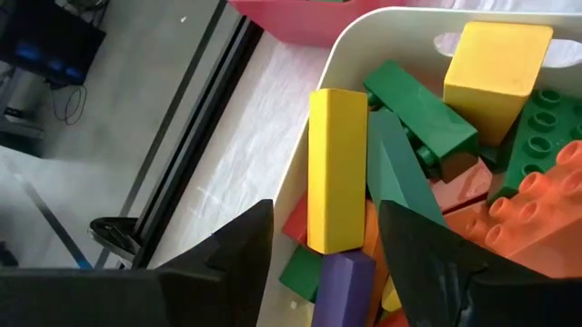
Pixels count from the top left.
teleop here, will the long yellow block seen at (338, 105) fit between the pads at 60 mm open?
=> Yes.
Longest visible extent of the long yellow block seen at (338, 105) (mm)?
=> 75 mm.
distance camera the long purple bar
Report lengths in mm.
=> 136 mm.
What's the depth to the red block seen at (296, 223) (mm)?
=> 155 mm.
